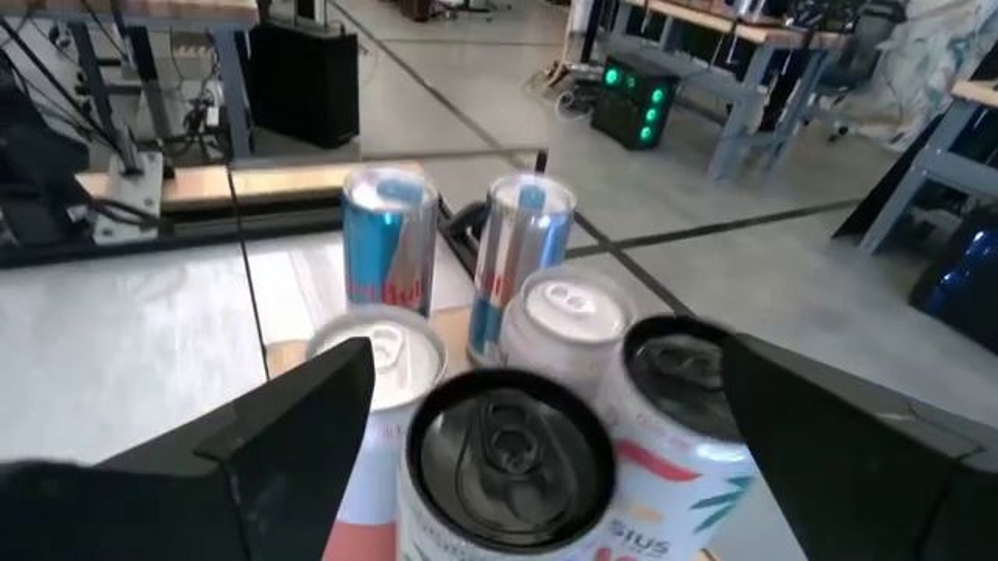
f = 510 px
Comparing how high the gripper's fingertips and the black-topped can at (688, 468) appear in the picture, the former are higher.
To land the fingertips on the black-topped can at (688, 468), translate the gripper 4.4 centimeters right, 4.6 centimeters down and 2.1 centimeters forward.
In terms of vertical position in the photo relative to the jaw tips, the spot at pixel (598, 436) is further down.
